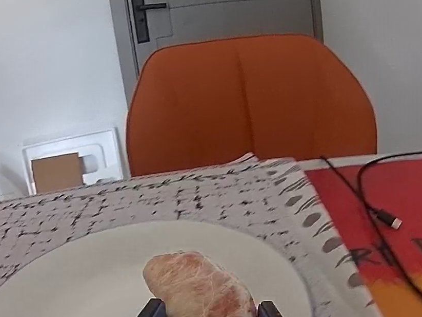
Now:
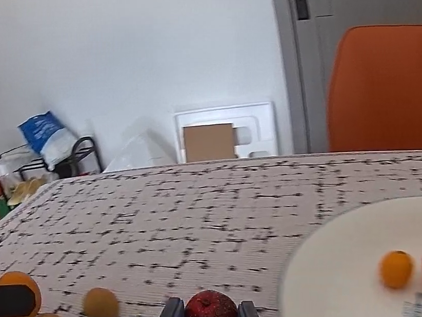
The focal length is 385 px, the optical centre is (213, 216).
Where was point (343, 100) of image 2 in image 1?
[142, 124]
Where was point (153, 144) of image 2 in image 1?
[4, 179]
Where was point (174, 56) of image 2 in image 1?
[20, 89]
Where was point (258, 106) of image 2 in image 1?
[102, 133]
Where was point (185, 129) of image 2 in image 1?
[33, 162]
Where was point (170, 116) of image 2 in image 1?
[19, 150]
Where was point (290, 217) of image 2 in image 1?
[39, 253]
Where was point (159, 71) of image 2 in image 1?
[7, 105]
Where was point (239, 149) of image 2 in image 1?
[86, 178]
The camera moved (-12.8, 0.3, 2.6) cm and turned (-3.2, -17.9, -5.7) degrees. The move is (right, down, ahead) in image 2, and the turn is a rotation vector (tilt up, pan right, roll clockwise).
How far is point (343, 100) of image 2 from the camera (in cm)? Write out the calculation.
Same point in image 1: (142, 124)
Lens distortion: too large to triangulate
Depth ~ 62.1 cm
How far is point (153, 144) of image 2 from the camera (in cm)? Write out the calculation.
Same point in image 1: (4, 179)
Lens distortion: too large to triangulate
Depth ~ 175.1 cm
